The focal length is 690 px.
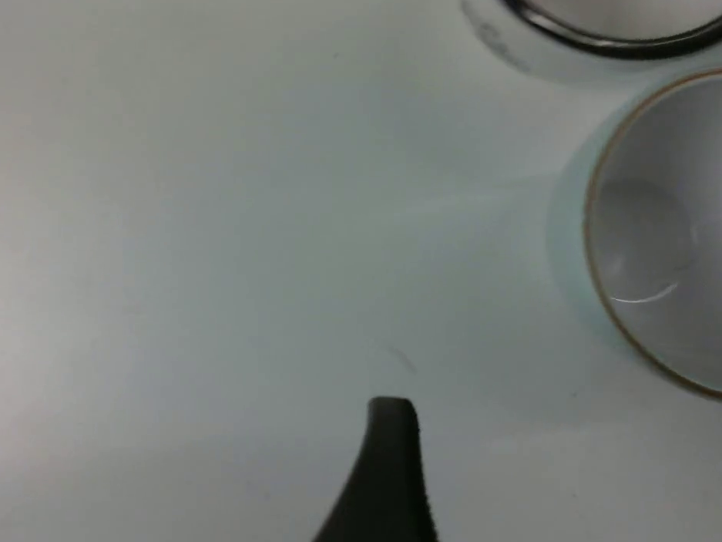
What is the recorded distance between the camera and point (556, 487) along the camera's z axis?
0.751 ft

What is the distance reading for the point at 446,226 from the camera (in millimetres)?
229

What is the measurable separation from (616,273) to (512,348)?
0.131ft

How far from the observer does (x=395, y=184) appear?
0.229 m

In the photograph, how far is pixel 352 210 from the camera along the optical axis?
0.228 metres

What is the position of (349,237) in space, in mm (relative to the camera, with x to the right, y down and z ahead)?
(-4, -11, 228)

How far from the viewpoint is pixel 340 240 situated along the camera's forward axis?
22.8cm

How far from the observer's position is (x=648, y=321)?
8.61 inches

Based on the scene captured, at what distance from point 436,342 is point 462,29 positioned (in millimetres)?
102

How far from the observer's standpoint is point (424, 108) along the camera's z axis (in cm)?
22.9

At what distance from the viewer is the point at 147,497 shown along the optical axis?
0.743 feet

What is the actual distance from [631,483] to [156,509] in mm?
154

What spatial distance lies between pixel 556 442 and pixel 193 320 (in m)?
0.125

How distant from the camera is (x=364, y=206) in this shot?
22.9 cm

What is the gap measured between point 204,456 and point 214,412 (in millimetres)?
15

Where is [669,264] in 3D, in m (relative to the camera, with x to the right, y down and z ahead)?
(0.093, -0.002, 0.218)

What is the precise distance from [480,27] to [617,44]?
0.083 m

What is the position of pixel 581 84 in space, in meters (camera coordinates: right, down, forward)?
(0.071, -0.060, 0.230)
